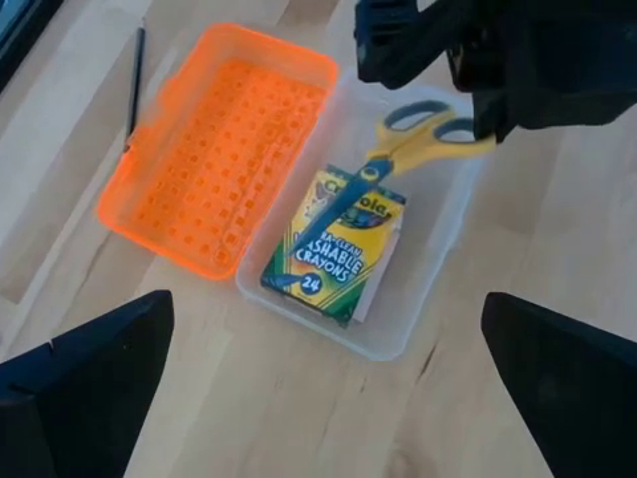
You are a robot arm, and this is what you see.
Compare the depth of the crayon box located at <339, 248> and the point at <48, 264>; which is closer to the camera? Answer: Checking the crayon box located at <339, 248> against the point at <48, 264>, the one with less depth is the crayon box located at <339, 248>.
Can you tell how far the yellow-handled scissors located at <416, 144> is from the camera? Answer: In camera coordinates, the yellow-handled scissors located at <416, 144> has a depth of 293 mm.
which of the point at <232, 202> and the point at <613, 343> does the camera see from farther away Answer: Between the point at <232, 202> and the point at <613, 343>, the greater distance from the camera belongs to the point at <232, 202>.
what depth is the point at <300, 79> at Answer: The point at <300, 79> appears at a camera distance of 402 mm.
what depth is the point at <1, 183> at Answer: The camera is separated from the point at <1, 183> by 389 mm.
